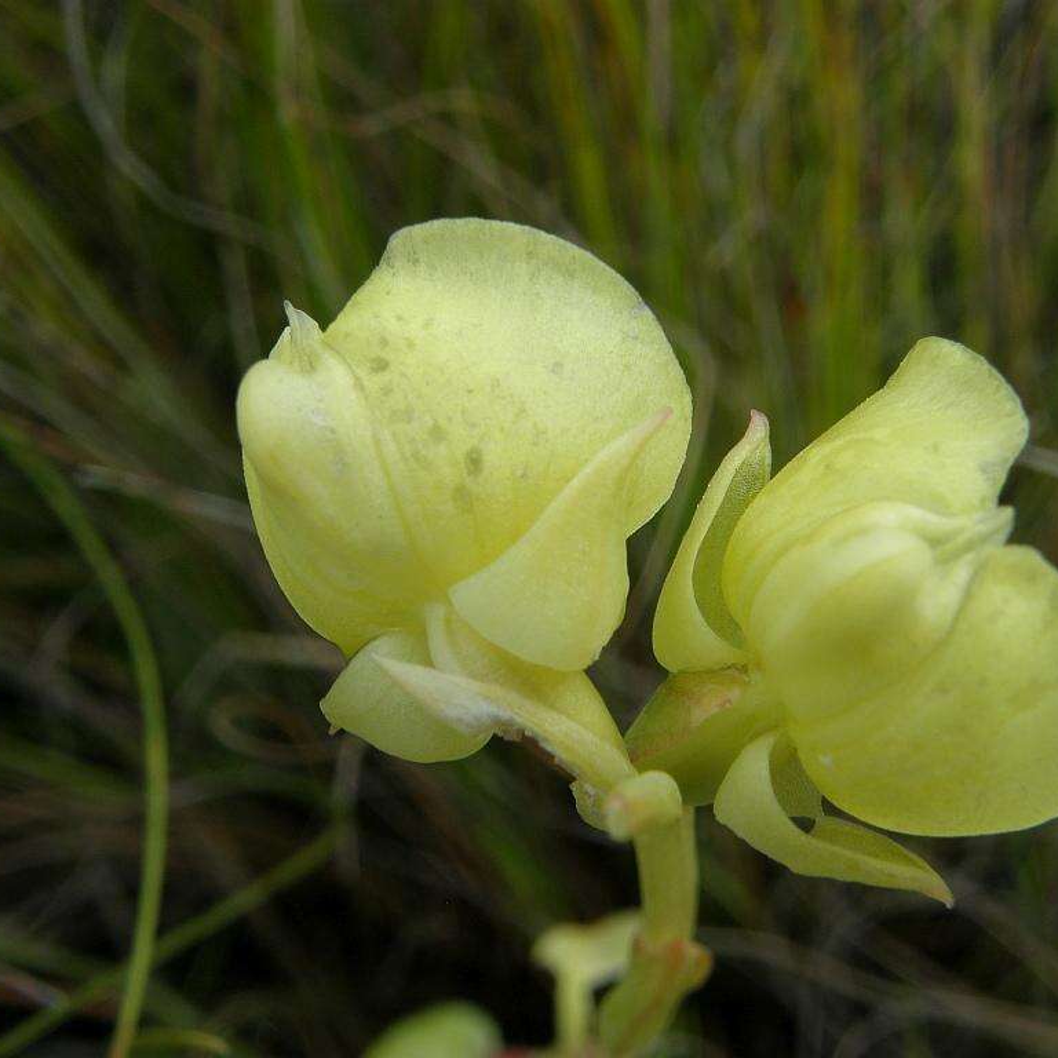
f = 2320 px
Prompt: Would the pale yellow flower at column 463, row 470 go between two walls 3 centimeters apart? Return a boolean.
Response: True

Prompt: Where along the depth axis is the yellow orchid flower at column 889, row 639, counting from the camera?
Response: ~7.5 centimeters

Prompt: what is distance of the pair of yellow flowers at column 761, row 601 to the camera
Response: ~7.7 centimeters

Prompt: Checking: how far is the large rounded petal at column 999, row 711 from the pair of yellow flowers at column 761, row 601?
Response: ~0.9 centimeters

